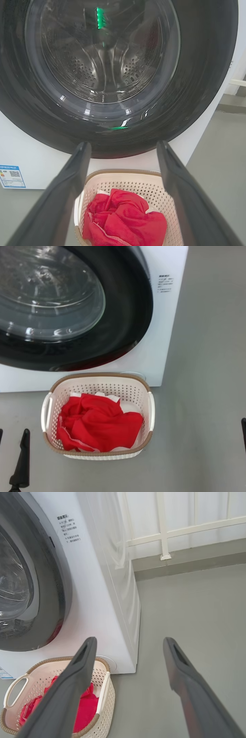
- deeper of the white rail at (x=213, y=524) and the surface at (x=215, y=664): The white rail at (x=213, y=524)
- nearest to cam (the surface at (x=199, y=526)|the surface at (x=102, y=608)): The surface at (x=102, y=608)
- lens-to-surface at (x=119, y=689) distance: 22.5 inches
- the surface at (x=169, y=555) z distance from camera: 50.4 inches
- the surface at (x=224, y=659) camera range: 22.5 inches
- the surface at (x=2, y=581) distance from lens: 18.7 inches
